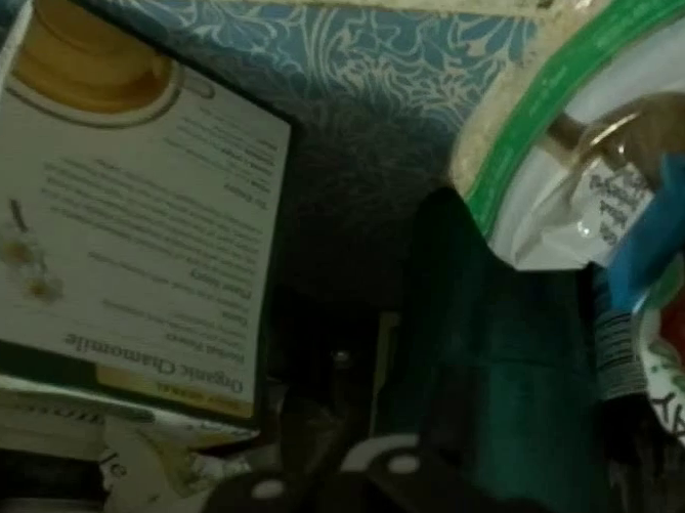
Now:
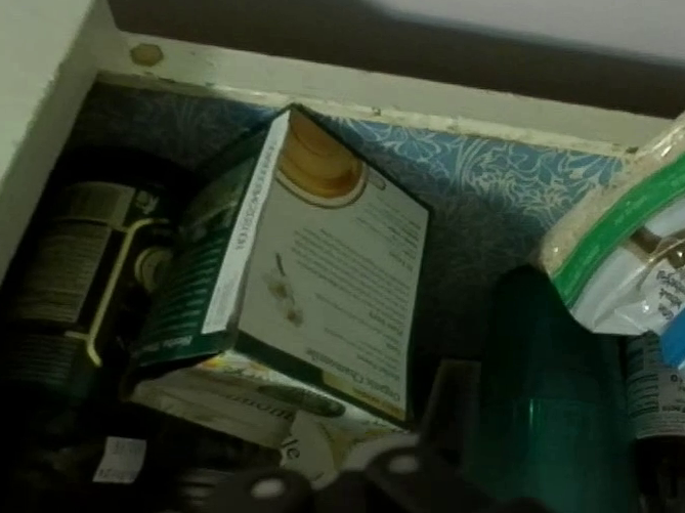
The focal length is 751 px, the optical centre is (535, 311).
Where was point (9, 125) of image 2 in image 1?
out of view
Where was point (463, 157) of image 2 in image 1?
[311, 39]
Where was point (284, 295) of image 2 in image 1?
[25, 260]
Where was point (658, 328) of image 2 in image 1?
[602, 257]
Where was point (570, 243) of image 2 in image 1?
[481, 150]
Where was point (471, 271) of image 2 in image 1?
[379, 202]
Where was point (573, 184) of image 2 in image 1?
[476, 66]
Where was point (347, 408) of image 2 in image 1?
[151, 411]
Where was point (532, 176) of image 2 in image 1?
[416, 59]
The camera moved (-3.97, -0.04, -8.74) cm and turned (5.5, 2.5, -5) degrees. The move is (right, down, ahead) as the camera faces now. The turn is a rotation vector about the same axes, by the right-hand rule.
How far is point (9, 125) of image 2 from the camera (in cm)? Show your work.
Same point in image 1: out of view, so can't triangulate
Depth by eye: about 23.6 cm
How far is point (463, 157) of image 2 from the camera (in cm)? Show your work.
Same point in image 1: (311, 39)
Lens distortion: small
Without the rotation = (311, 39) rotated by (-5.5, -2.5, 5) degrees = (304, 96)
Disparity in x = 304 - 463 = -159 px
Pixels from centre = 304 - 535 = -231 px
Depth = (focal length * move right - pixels from centre * move ahead) / disparity = (751 * (-3.97) - (-231) * (-8.74)) / (-159) = (-2981.47 - 2018.94) / (-159) = -5000.41 / (-159) = 31.4 cm
